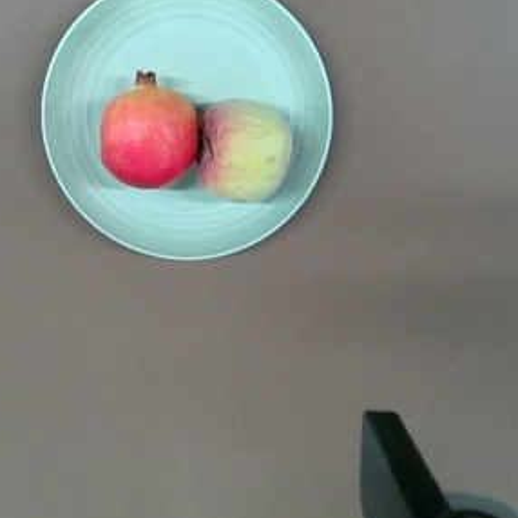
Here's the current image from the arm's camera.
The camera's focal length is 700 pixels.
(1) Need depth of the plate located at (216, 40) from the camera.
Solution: About 55.3 cm
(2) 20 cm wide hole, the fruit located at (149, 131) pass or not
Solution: Yes
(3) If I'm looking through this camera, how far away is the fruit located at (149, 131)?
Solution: About 50.1 cm
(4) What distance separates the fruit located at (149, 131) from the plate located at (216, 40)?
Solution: About 10.3 cm
